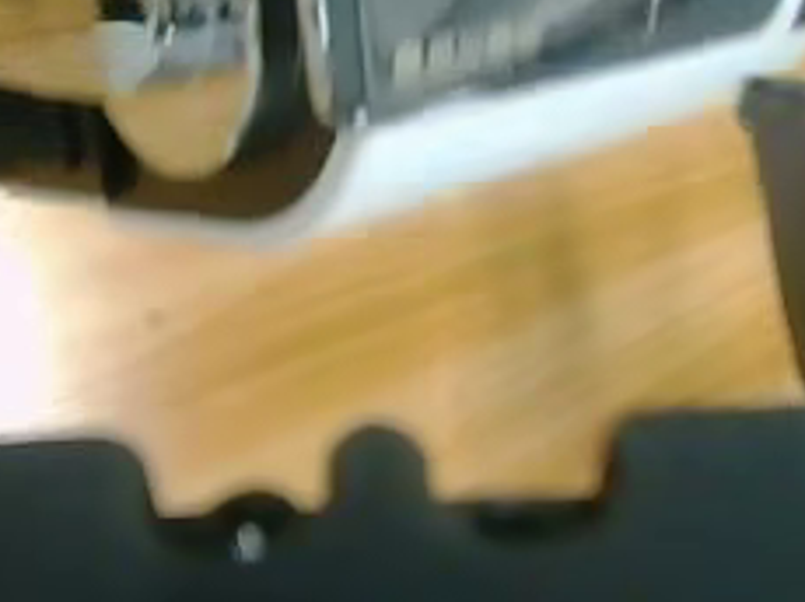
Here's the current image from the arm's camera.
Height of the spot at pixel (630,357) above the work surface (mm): 0
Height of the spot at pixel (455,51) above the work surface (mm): 211
